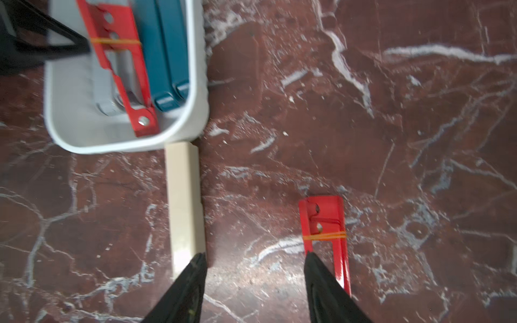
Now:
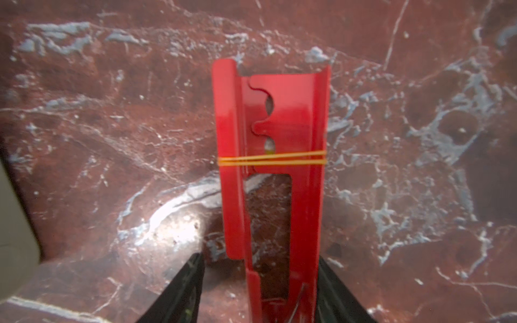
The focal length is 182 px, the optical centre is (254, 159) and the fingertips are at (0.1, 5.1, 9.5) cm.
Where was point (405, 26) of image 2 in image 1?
[383, 181]
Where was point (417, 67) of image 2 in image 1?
[391, 199]
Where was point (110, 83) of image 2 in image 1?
[252, 191]
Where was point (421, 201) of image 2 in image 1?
[401, 267]
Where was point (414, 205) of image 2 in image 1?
[397, 269]
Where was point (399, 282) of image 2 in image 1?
[393, 317]
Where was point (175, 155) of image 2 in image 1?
[275, 225]
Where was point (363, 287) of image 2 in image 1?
[371, 315]
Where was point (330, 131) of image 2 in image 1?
[349, 223]
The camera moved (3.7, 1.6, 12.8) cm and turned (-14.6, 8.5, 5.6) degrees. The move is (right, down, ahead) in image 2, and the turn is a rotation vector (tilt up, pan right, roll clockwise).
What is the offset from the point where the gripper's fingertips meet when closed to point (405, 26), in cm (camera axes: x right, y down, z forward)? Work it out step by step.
Match in image 1: (383, 181)
Lens distortion: small, but non-square pixels can throw off triangulation
Estimated depth ≈ 8.7 cm
Right of the camera ≈ 7.3 cm
Down from the camera ≈ -6.0 cm
Offset = (right, down, depth) - fingertips = (7.3, -6.0, 8.7) - (0.1, 5.1, 9.5) = (7.2, -11.1, -0.8) cm
Between the fingers? no
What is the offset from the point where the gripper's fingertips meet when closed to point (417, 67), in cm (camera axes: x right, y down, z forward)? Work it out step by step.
Match in image 1: (391, 199)
Lens distortion: small, but non-square pixels can throw off triangulation
Estimated depth ≈ 9.0 cm
Right of the camera ≈ 8.1 cm
Down from the camera ≈ -4.2 cm
Offset = (right, down, depth) - fingertips = (8.1, -4.2, 9.0) - (0.1, 5.1, 9.5) = (8.0, -9.3, -0.5) cm
Between the fingers? no
